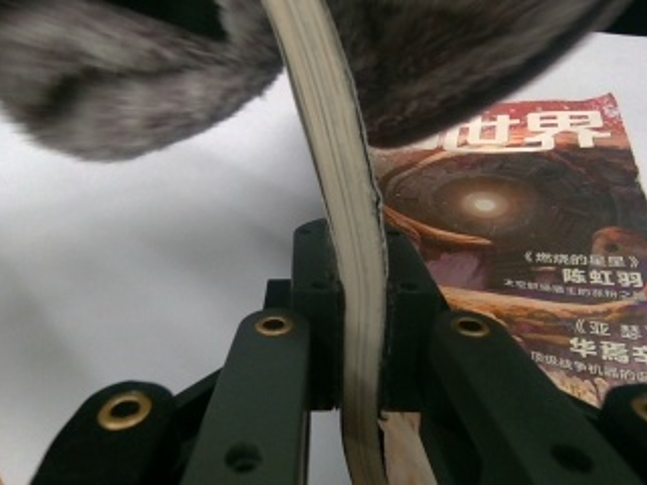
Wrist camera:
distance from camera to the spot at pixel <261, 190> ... 25.0 cm
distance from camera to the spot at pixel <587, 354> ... 15.1 cm
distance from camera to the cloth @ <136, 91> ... 9.9 cm
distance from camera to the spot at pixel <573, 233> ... 18.9 cm
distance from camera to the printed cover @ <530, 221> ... 19.7 cm
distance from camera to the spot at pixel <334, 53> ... 6.7 cm
